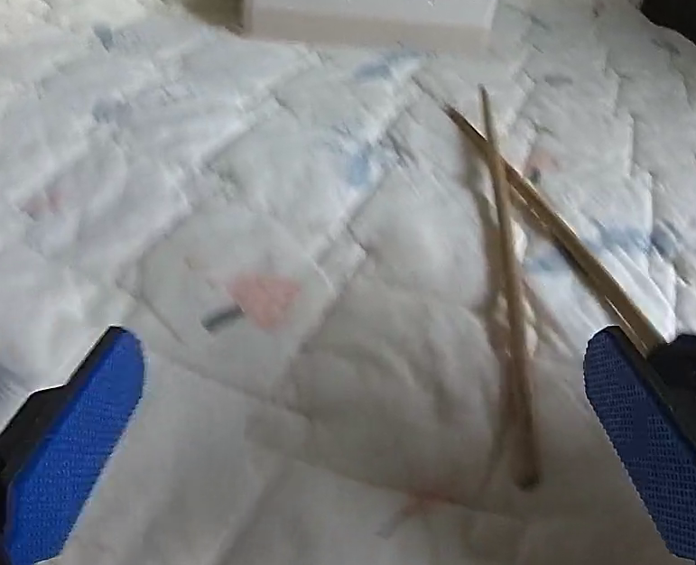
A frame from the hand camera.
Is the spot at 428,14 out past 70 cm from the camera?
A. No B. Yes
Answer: A. No
